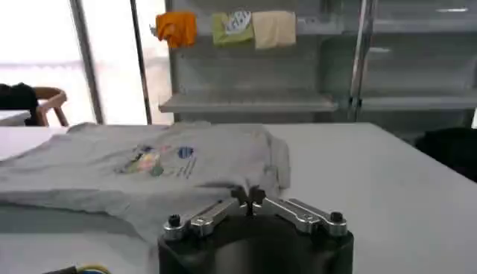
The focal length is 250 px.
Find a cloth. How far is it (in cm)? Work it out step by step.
Position in the image: (273, 23)
Edge pixels: (253, 30), (295, 30)
Apparent size = 295 - 253 = 42 px
Actual size ≈ 19.0 cm
Distance = focal length · actual size / apparent size = 250 · 19.0 / 42 = 113.1 cm
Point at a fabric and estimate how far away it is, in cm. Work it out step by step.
Position in the image: (176, 24)
Edge pixels: (156, 30), (196, 30)
Apparent size = 196 - 156 = 40 px
Actual size ≈ 18.4 cm
Distance = focal length · actual size / apparent size = 250 · 18.4 / 40 = 115.0 cm
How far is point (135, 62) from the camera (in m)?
1.78
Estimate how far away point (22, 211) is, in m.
0.35
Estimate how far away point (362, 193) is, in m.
0.38
